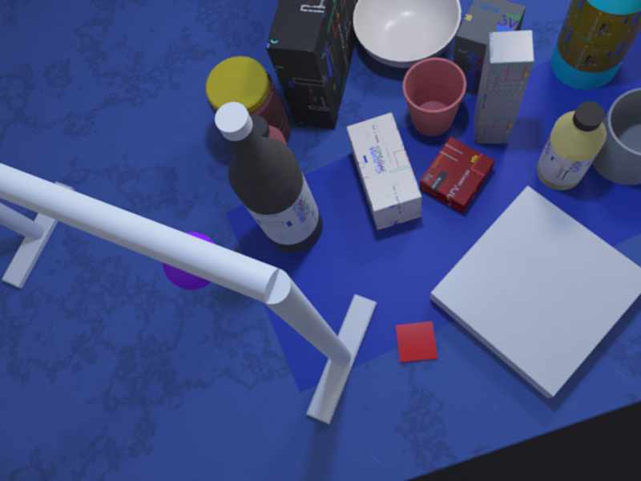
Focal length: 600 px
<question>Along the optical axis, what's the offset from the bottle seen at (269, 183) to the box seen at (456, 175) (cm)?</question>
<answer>16.1 cm</answer>
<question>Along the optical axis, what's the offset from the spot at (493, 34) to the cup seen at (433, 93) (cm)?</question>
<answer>17.8 cm</answer>
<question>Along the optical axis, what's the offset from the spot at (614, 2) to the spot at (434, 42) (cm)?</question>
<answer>21.0 cm</answer>
